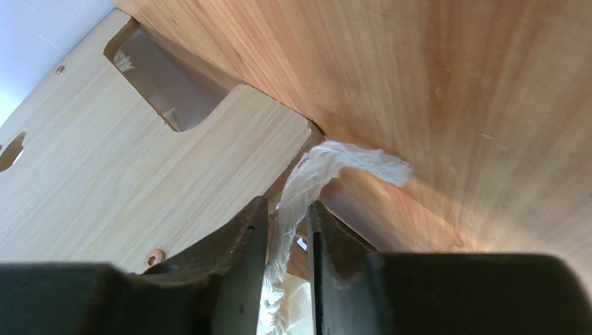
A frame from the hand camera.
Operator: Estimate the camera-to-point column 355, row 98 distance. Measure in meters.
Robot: 0.097
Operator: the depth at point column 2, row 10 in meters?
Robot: 0.351
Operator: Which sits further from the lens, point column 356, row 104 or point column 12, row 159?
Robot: point column 12, row 159
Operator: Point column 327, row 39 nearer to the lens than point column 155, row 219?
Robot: yes
